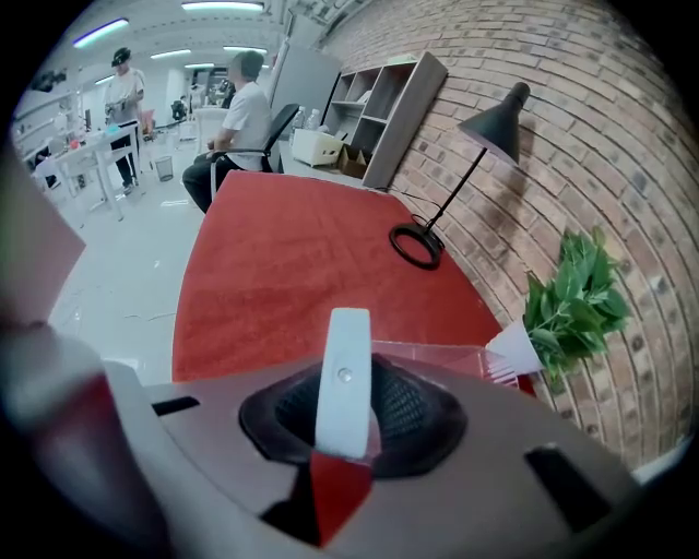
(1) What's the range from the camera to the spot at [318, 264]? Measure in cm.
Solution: 26.6
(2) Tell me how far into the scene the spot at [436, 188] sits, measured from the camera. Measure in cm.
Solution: 52.1
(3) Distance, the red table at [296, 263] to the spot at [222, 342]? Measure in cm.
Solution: 15.1
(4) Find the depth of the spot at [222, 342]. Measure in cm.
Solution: 14.8
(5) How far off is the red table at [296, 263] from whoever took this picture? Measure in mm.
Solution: 252
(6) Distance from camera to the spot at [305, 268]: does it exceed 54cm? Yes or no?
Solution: No
